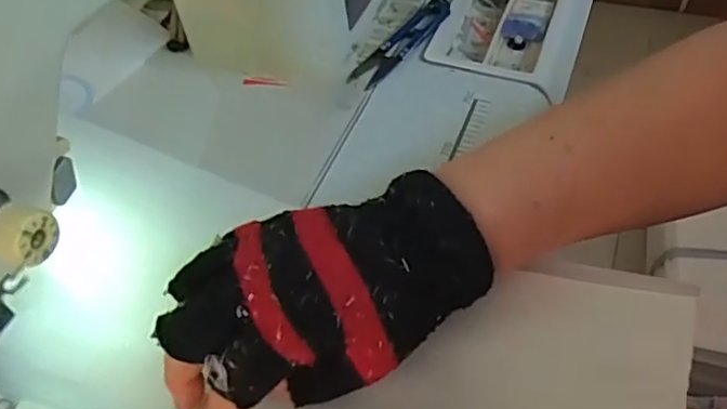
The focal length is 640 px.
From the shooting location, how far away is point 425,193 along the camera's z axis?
29.8 centimetres

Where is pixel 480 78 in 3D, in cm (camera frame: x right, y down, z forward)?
(8.2, -8.7, 44.3)

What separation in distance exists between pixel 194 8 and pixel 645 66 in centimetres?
28.2

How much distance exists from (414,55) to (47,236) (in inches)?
11.95

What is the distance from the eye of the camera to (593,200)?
307 mm

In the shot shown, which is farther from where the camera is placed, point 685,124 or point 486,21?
point 486,21

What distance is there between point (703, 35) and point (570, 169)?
103 mm

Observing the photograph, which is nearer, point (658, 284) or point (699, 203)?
point (658, 284)

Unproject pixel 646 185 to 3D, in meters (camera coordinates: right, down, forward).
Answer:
(0.143, -0.010, 0.315)

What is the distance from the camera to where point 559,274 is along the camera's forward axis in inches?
12.44

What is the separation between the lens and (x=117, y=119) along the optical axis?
1.480 ft

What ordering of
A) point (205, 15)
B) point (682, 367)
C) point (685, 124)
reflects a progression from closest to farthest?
point (682, 367)
point (685, 124)
point (205, 15)

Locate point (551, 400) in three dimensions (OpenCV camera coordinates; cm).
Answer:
(8.4, 8.8, 27.9)

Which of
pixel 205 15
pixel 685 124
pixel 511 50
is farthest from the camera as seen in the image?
pixel 511 50

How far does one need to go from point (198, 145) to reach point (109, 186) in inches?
3.62

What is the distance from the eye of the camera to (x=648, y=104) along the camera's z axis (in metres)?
0.321

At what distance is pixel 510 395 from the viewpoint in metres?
0.282

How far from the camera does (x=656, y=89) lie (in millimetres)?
320

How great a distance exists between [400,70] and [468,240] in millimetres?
203

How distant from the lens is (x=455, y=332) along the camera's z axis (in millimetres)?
305

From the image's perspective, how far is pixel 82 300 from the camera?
0.336m

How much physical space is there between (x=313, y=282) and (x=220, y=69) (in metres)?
0.264
